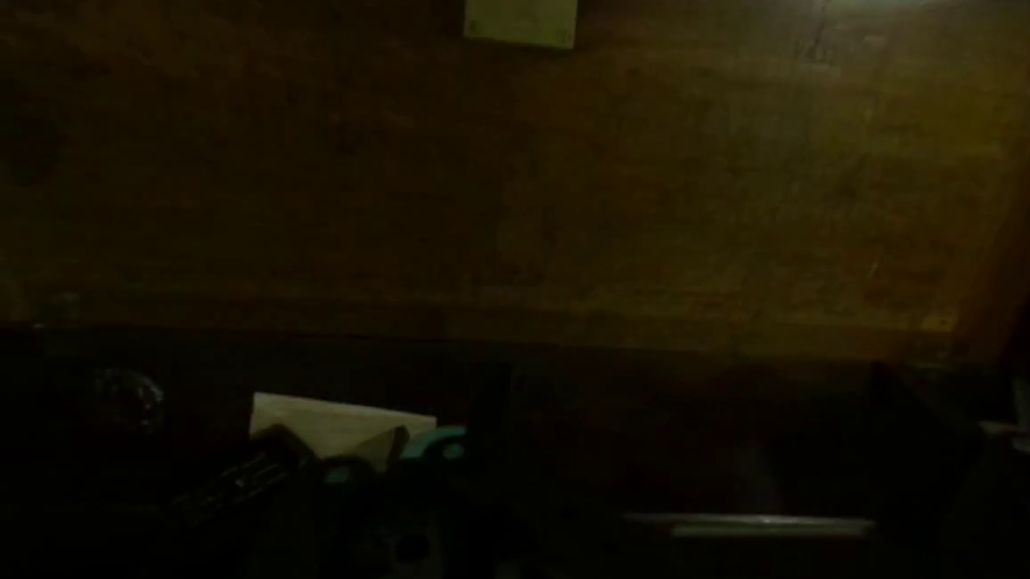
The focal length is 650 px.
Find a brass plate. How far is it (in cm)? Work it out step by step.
Position in the image: (521, 12)
Edges: (464, 7), (577, 14)
Size in the image = sqrt((577 - 464)^2 + (14 - 7)^2) = 113 px
Physical size ≈ 8.0 cm
Distance from the camera = focal length * physical size / size in the image = 650 * 8.0 / 113 = 46.0 cm
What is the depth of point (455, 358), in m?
0.605
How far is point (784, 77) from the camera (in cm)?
50.6
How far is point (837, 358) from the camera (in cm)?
63.6
